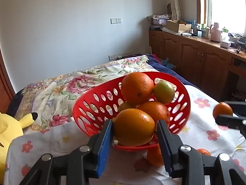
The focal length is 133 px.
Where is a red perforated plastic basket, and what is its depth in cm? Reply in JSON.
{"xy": [93, 105], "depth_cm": 30.8}
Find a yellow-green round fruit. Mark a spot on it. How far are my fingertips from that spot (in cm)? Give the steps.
Where the fingertips would meet: pixel (135, 124), depth: about 13.1 cm
Yellow-green round fruit: pixel (164, 91), depth: about 28.1 cm
Ahead = object depth - fingertip depth = 28.1 - 13.1 = 15.0 cm
Right of the fingertips: about 6.1 cm
Down from the fingertips: about -3.0 cm
Straight-line distance = sqrt(ahead^2 + right^2 + down^2) = sqrt(15.0^2 + 6.1^2 + (-3.0)^2) = 16.5 cm
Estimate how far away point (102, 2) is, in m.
1.589
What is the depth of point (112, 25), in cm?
183.4
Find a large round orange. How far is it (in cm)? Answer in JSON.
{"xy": [133, 127], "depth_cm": 10.5}
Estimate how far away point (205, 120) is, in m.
0.320
